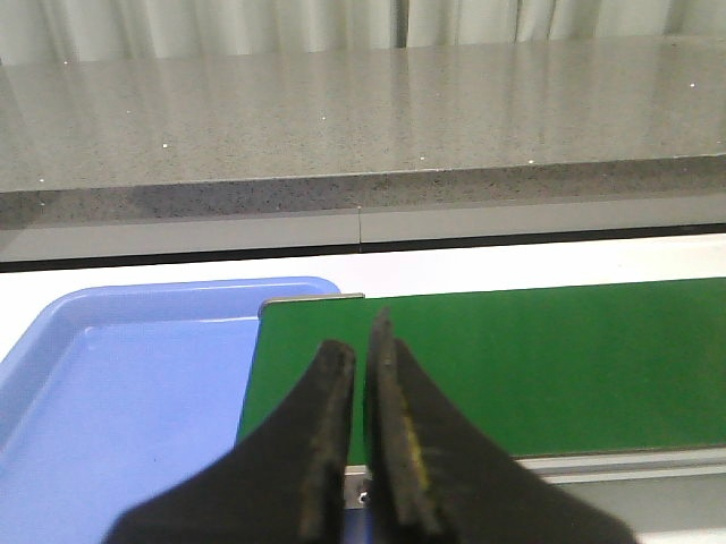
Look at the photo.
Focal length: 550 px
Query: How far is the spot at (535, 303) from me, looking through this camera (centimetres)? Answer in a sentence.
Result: The camera is separated from the spot at (535, 303) by 41.1cm.
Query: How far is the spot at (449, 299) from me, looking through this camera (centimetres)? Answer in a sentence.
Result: The camera is separated from the spot at (449, 299) by 41.9cm.
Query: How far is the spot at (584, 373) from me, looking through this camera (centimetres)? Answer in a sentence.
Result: The camera is separated from the spot at (584, 373) by 34.7cm.
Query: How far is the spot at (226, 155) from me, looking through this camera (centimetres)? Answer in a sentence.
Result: The camera is separated from the spot at (226, 155) by 62.7cm.
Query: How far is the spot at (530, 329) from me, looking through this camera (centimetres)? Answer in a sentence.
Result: The camera is separated from the spot at (530, 329) by 38.6cm.
